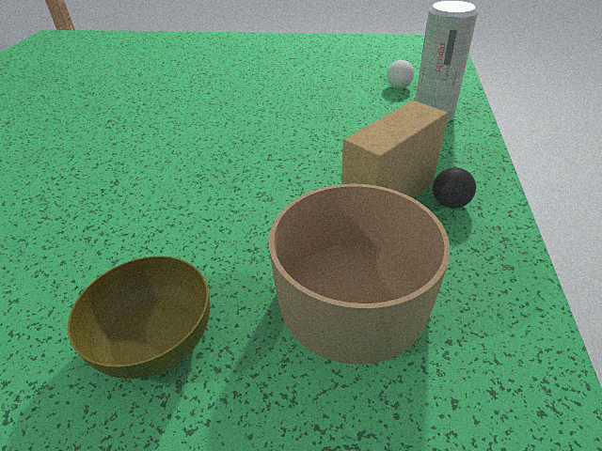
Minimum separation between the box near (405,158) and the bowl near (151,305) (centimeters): 16
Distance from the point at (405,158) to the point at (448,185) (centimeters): 5
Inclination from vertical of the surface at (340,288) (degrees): 90
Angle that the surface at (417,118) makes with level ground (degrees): 0
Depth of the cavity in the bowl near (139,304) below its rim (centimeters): 4
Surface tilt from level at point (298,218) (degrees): 89
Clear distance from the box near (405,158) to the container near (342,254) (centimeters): 2
